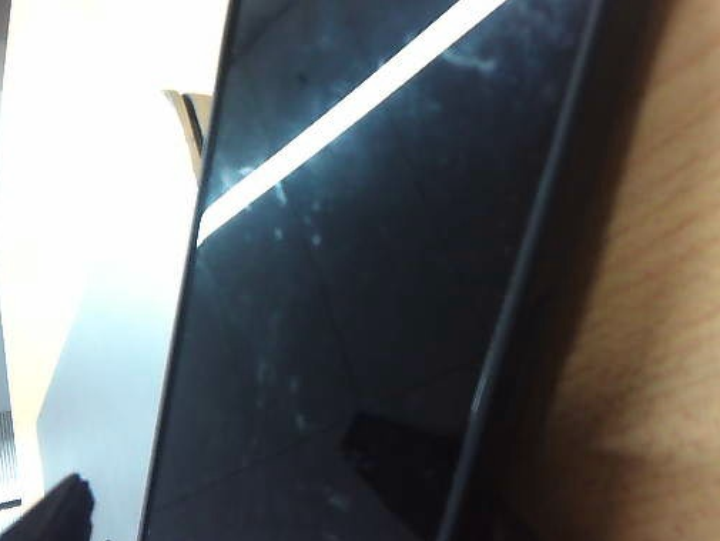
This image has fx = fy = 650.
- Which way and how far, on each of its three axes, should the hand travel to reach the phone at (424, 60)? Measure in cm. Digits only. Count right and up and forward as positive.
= (+2.0, +5.7, +2.9)
